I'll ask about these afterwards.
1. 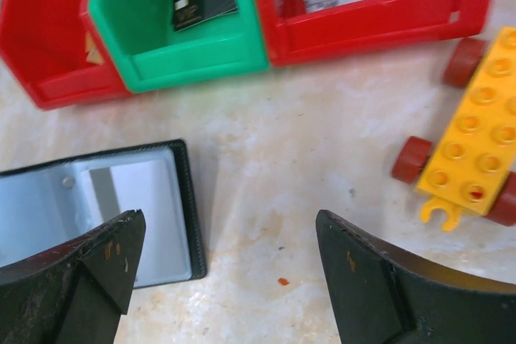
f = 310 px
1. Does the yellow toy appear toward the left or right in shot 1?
right
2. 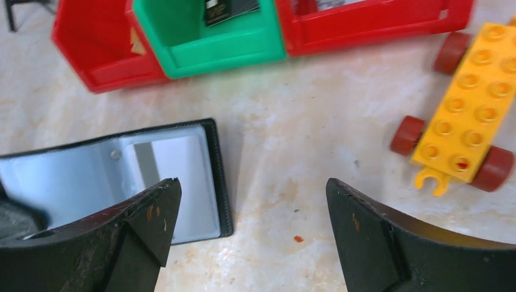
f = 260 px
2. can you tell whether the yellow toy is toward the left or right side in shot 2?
right
